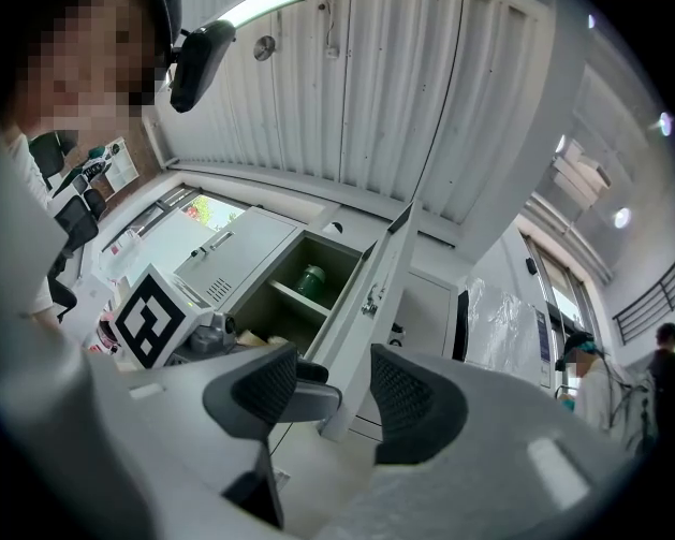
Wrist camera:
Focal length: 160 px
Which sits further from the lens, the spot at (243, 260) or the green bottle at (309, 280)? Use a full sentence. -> Of the green bottle at (309, 280) and the spot at (243, 260), the more remote from the camera is the green bottle at (309, 280).
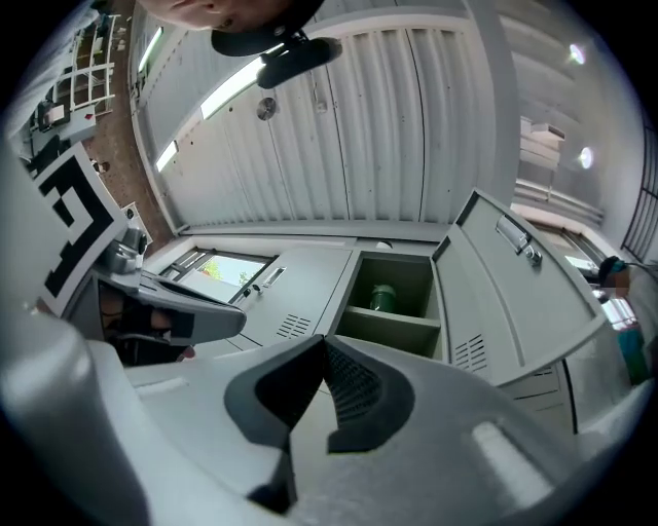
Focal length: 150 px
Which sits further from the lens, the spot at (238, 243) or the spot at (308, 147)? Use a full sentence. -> Of the spot at (308, 147) and the spot at (238, 243), the more remote from the camera is the spot at (238, 243).
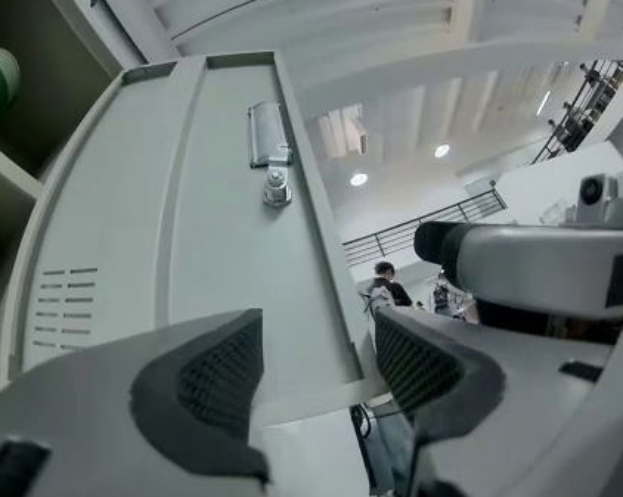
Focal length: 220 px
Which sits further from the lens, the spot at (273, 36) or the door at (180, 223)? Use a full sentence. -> Of the door at (180, 223) and the spot at (273, 36), the more remote from the camera is the spot at (273, 36).
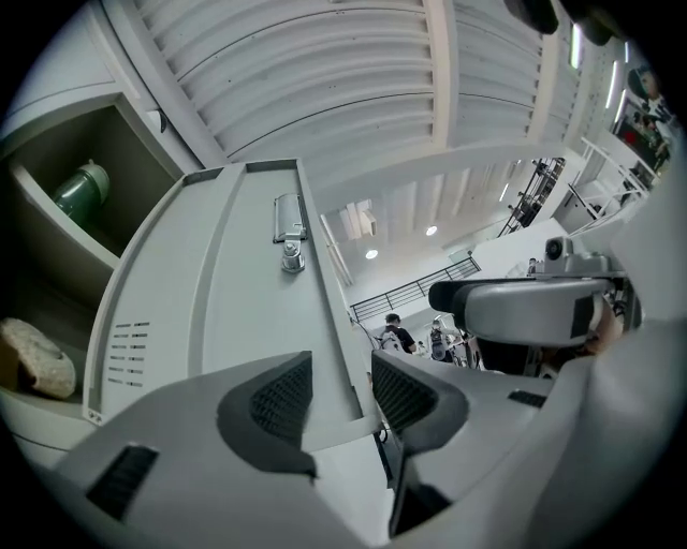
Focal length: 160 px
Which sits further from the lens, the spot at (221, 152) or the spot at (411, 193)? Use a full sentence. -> Of the spot at (411, 193) and the spot at (221, 152), the more remote from the camera is the spot at (411, 193).
